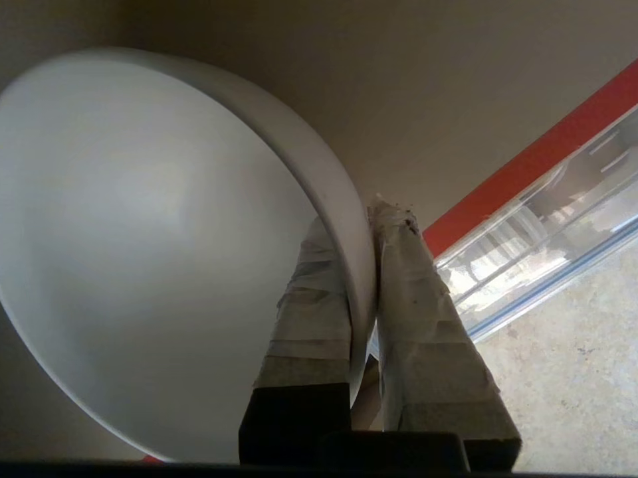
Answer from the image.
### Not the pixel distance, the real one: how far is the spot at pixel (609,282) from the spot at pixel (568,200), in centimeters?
33.7

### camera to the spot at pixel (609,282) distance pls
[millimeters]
556

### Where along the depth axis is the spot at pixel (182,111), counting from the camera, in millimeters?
128

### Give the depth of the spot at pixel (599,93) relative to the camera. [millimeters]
117

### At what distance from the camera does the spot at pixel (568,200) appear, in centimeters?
30.4

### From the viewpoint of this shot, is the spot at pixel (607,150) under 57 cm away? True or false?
True.

